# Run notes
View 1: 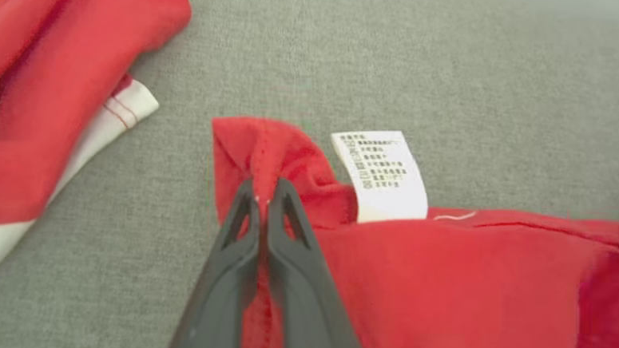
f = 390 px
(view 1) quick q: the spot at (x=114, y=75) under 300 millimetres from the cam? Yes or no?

Yes

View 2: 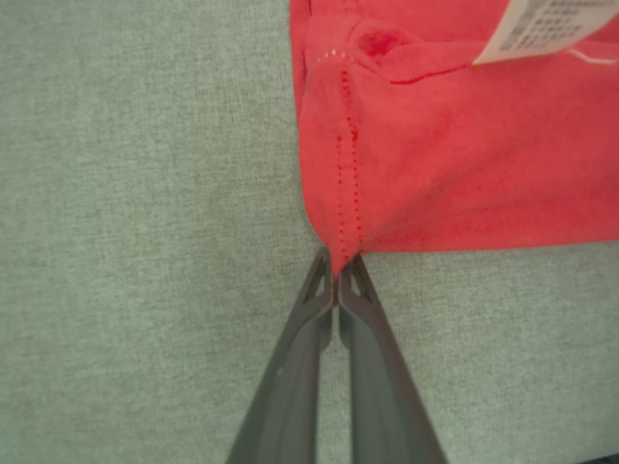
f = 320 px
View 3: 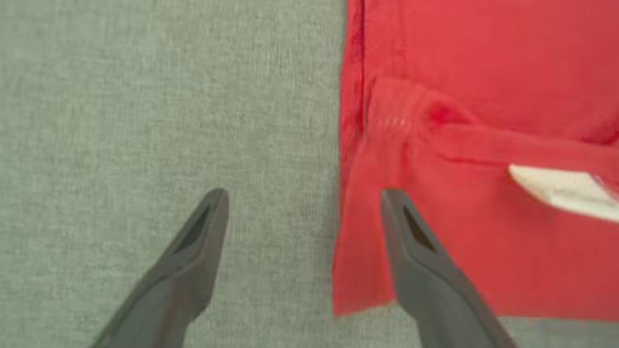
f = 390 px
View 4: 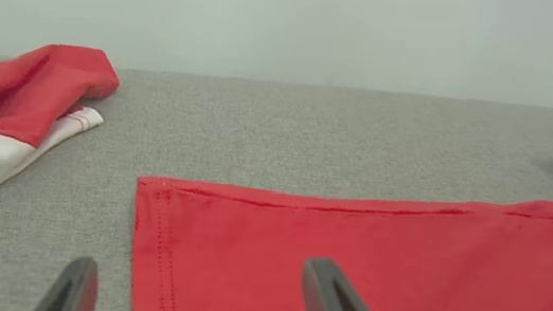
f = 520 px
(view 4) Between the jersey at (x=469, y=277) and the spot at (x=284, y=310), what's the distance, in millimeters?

94 millimetres

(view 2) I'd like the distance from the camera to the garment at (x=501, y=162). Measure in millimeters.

96 millimetres

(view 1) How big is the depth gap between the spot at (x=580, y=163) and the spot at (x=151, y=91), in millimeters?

37 millimetres

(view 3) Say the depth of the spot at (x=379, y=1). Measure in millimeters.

151 millimetres

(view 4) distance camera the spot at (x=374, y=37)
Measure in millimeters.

588 millimetres

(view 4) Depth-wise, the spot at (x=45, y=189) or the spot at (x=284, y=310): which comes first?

The spot at (x=284, y=310)

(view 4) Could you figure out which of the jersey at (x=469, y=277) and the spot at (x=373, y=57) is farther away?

The spot at (x=373, y=57)

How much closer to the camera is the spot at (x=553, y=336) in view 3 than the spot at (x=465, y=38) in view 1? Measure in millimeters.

75 millimetres

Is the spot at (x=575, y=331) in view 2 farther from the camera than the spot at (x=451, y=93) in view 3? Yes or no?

No

